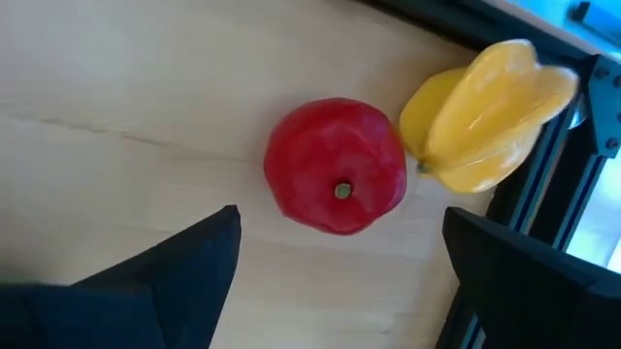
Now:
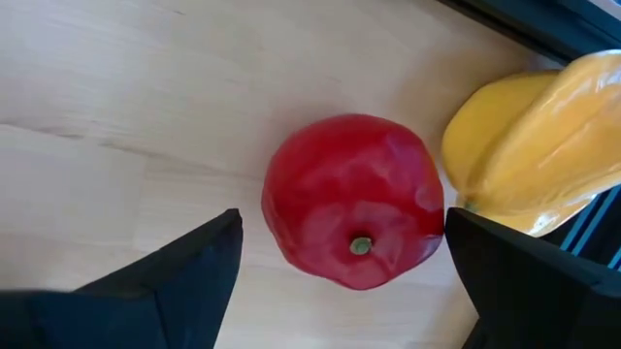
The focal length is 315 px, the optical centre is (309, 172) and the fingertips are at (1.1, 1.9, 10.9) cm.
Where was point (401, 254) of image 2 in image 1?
[375, 197]
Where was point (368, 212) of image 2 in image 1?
[346, 163]
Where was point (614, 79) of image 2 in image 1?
[521, 60]
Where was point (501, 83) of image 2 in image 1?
[443, 74]
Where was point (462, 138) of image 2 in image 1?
[414, 116]
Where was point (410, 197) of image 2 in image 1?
[378, 150]
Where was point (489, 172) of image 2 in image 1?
[431, 134]
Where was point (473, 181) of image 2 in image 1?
[423, 146]
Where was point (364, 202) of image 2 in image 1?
[343, 155]
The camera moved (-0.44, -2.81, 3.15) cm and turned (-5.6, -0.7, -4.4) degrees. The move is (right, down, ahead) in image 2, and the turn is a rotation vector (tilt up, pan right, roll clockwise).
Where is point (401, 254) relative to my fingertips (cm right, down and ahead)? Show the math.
Match in image 1: (375, 197)
Lens distortion: small
Without the rotation = (375, 197) rotated by (5.6, 0.7, 4.4) degrees = (378, 171)
Shift in y = 171 − 254 = -83 px
Pixels from centre = 171 − 172 = -1 px
Depth = (focal length × move down − pixels from centre × move ahead) ÷ shift = (315 × (-2.81) − (-1) × 3.15) ÷ (-83) = (-885.15 − (-3.15)) ÷ (-83) = -882 ÷ (-83) = 10.6 cm
Right of the camera = (x − centre x) × depth ÷ focal length = (401 − 309) × 10.6 ÷ 315 = 3.1 cm
Down from the camera = (y − centre y) × depth ÷ focal length = (254 − 172) × 10.6 ÷ 315 = 2.8 cm
Offset = (right, down, depth) − fingertips = (3.1, 2.8, 10.6) − (1.1, 1.9, 10.9) = (2.0, 0.9, -0.3) cm
Between the fingers? maybe
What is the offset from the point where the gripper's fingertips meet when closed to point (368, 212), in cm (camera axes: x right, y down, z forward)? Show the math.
Match in image 1: (346, 163)
Lens distortion: small
Without the rotation = (346, 163) rotated by (5.6, 0.7, 4.4) degrees = (352, 135)
Shift in y = 135 − 212 = -77 px
Pixels from centre = 135 − 172 = -37 px
Depth = (focal length × move down − pixels from centre × move ahead) ÷ shift = (315 × (-2.81) − (-37) × 3.15) ÷ (-77) = (-885.15 − (-116.55)) ÷ (-77) = -768.6 ÷ (-77) = 10.0 cm
Right of the camera = (x − centre x) × depth ÷ focal length = (368 − 309) × 10.0 ÷ 315 = 1.9 cm
Down from the camera = (y − centre y) × depth ÷ focal length = (212 − 172) × 10.0 ÷ 315 = 1.3 cm
Offset = (right, down, depth) − fingertips = (1.9, 1.3, 10.0) − (1.1, 1.9, 10.9) = (0.8, -0.6, -0.9) cm
Between the fingers? yes
